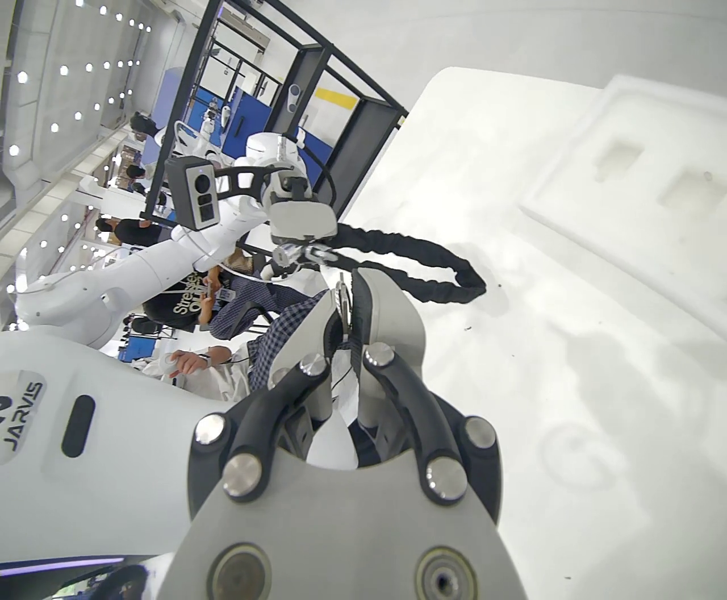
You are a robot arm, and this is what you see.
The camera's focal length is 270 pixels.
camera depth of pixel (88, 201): 4334 mm
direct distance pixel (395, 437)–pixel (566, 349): 370 mm
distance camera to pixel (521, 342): 380 mm
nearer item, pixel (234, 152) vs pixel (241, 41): pixel (234, 152)
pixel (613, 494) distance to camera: 267 mm
